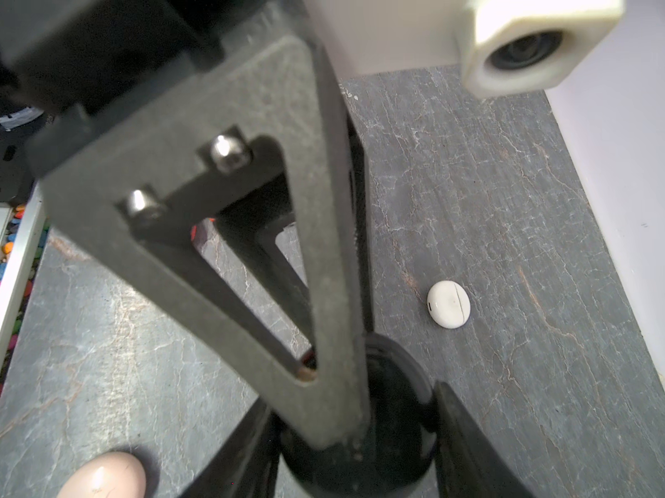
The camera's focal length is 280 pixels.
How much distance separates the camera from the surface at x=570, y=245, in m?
Depth: 0.397 metres.

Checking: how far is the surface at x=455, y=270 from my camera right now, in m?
The depth is 0.339 metres.

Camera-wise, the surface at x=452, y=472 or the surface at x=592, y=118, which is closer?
The surface at x=452, y=472 is nearer the lens.

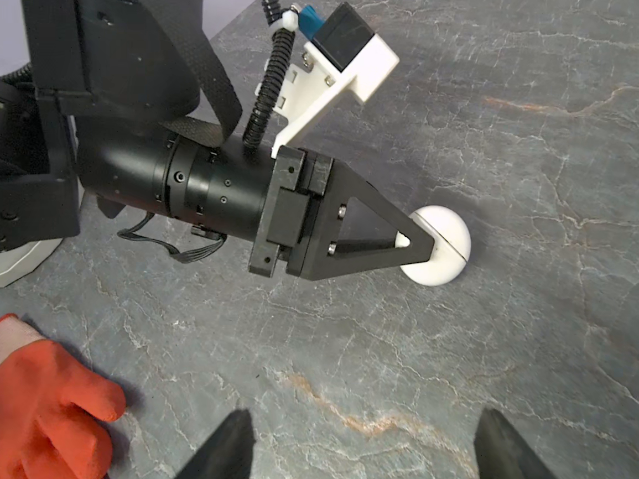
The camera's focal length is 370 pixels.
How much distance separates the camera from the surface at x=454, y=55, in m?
Depth: 0.347 metres.

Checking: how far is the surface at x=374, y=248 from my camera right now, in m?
The depth is 0.229 metres.

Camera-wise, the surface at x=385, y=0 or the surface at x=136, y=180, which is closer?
The surface at x=136, y=180 is nearer the lens.

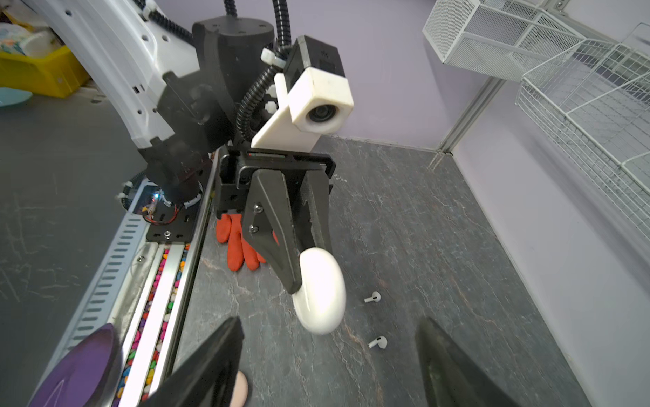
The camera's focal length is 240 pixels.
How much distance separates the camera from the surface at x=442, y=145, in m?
Depth: 0.842 metres.

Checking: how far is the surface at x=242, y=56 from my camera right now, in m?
The depth is 0.194 metres.

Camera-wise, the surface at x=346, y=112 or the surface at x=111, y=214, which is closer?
The surface at x=346, y=112 is nearer the lens.

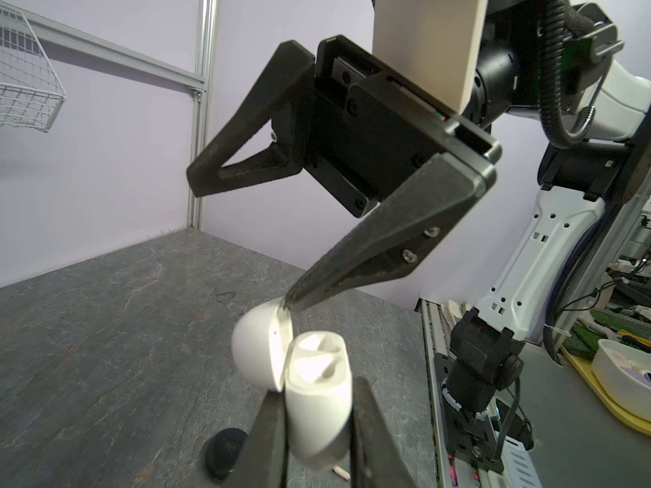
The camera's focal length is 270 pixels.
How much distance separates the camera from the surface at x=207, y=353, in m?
Depth: 0.418 metres.

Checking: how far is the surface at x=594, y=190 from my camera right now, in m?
The depth is 0.348 metres.

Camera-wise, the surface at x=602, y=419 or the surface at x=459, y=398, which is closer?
The surface at x=459, y=398 is nearer the lens.

